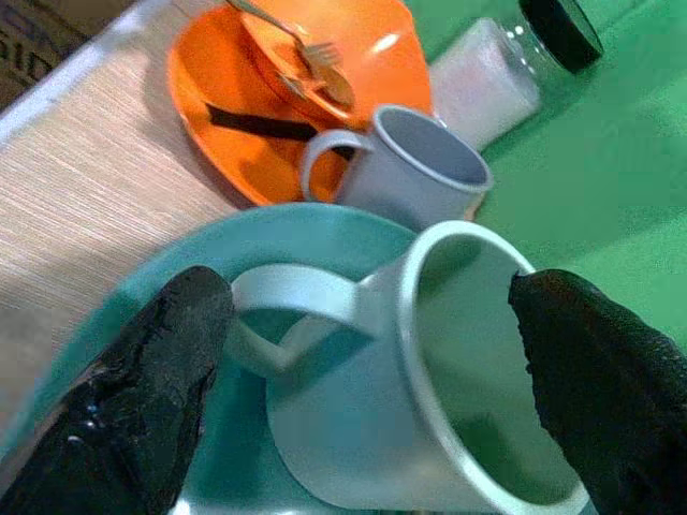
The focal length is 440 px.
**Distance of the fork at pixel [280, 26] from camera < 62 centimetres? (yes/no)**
Yes.

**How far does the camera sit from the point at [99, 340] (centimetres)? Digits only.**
11.0

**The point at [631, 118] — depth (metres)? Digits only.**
0.303

